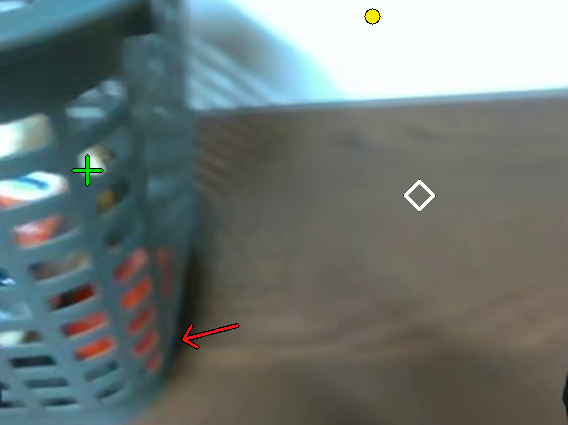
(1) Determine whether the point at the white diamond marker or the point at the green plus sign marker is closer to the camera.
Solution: point at the green plus sign marker
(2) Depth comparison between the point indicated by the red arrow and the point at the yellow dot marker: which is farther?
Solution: point at the yellow dot marker
